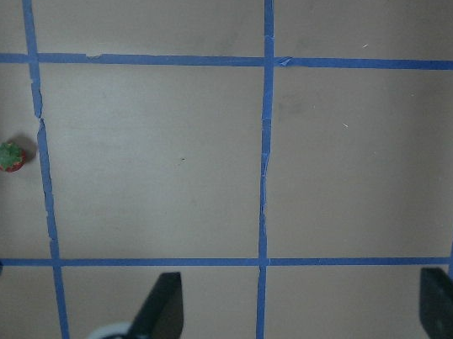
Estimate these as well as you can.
Does the red strawberry @ (12, 156) appear on the left or right relative to the tool tip?
Answer:
Left for the red strawberry @ (12, 156).
How far forward along the gripper's axis does the red strawberry @ (12, 156) sit relative to the gripper's fingertips?
Answer:
Close to 0.237 meters.
How far is the red strawberry @ (12, 156) displaced vertically from the end effector's aim, in the end effector frame?
Answer:
About 0.015 meters up.
